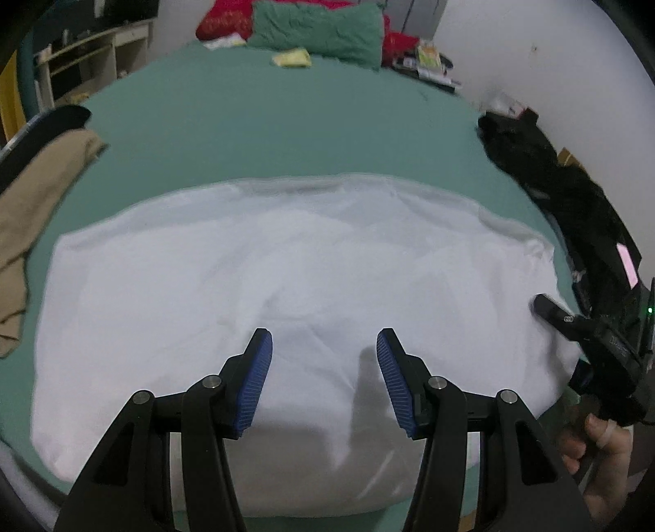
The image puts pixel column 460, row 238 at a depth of 25.3 centimetres.
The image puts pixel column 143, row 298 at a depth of 14.4 centimetres.
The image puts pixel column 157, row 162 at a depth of 22.2 centimetres.
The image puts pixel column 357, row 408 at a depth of 13.8 centimetres.
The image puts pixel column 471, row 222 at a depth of 27.6 centimetres.
